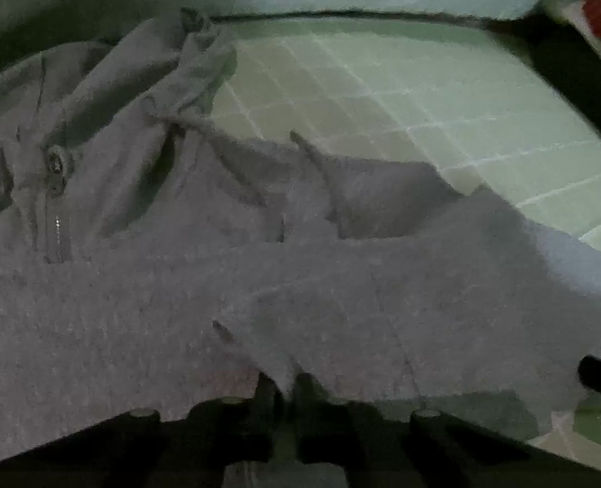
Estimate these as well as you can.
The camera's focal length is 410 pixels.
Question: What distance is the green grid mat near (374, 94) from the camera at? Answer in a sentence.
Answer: The camera sees the green grid mat near (374, 94) at a depth of 0.324 m.

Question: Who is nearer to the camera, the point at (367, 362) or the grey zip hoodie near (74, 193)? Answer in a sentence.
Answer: Between the point at (367, 362) and the grey zip hoodie near (74, 193), the one more in the foreground is the point at (367, 362).

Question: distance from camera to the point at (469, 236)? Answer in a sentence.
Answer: The distance from the camera to the point at (469, 236) is 0.229 m.

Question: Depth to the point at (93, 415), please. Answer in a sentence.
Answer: The point at (93, 415) sits 0.134 m from the camera.

